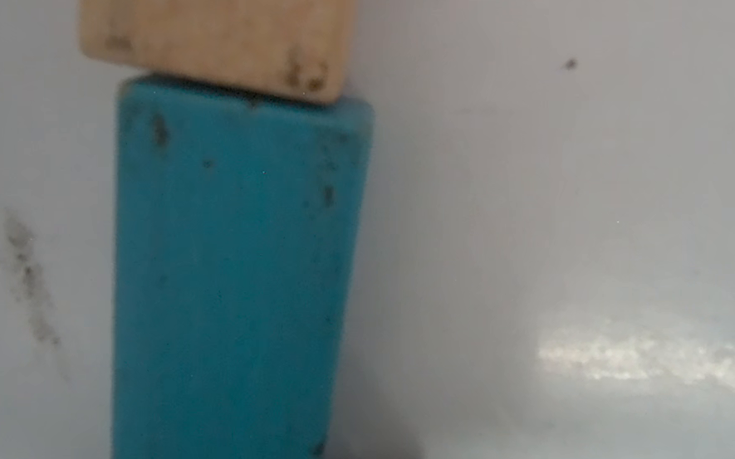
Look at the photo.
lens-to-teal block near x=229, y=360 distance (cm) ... 7.5
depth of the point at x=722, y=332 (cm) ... 8.6
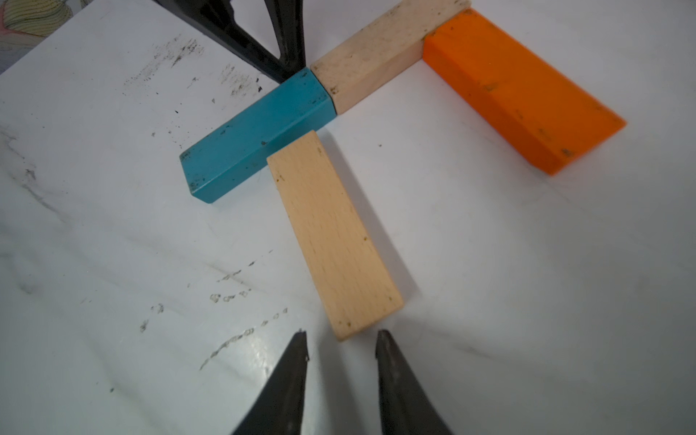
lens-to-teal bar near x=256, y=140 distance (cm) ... 13.0
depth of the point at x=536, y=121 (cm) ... 10.2
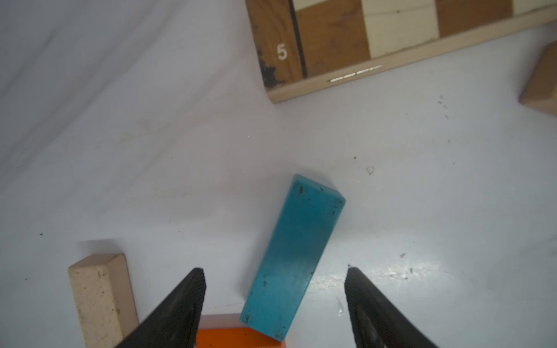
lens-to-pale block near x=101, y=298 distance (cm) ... 12.6
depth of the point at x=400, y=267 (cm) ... 11.7
